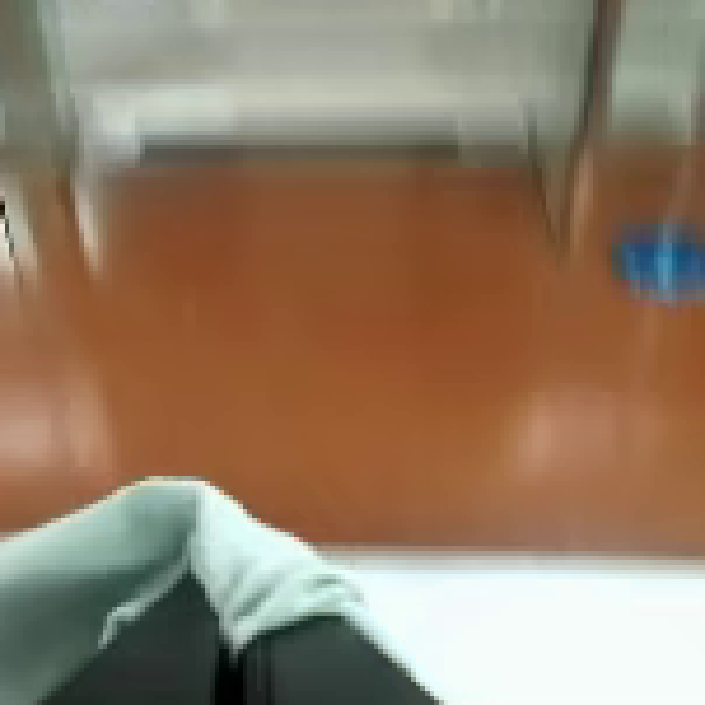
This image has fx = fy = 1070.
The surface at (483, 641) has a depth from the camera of 84.1 cm.
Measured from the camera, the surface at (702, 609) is 88.1 cm away.
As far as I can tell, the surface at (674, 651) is 84.5 cm from the camera.
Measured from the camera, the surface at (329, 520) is 96.9 cm away.
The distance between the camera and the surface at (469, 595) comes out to 87.8 cm.
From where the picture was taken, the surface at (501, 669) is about 82.1 cm away.
